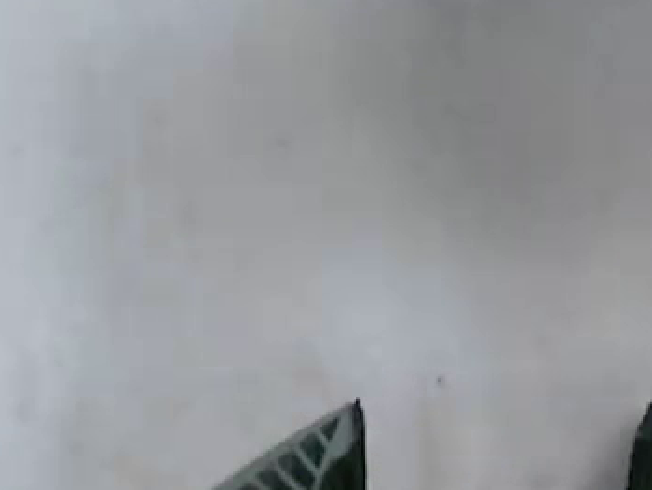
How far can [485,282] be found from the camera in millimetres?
154

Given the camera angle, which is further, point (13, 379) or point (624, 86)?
point (13, 379)

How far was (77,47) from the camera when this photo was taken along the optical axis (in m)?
0.204

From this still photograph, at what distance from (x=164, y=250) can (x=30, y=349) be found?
41 mm

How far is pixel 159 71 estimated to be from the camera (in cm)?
19.3

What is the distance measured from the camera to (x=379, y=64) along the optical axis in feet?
0.557

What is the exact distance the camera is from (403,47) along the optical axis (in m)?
0.168

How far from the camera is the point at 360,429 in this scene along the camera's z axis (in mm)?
126

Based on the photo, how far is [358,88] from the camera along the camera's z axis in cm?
17.1

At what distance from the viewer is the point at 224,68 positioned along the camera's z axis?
0.609 feet

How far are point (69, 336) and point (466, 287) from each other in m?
0.092

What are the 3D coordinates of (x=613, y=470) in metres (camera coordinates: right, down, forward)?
(0.050, 0.039, 0.140)

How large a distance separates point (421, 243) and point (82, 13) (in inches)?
3.98

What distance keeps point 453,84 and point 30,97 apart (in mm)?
104

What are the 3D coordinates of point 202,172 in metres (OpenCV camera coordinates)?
(-0.026, -0.015, 0.185)

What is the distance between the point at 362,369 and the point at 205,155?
58mm

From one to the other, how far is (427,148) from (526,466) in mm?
63

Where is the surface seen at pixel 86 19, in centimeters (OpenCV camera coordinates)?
(-5.5, -5.2, 20.4)

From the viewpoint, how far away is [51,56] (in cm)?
20.7
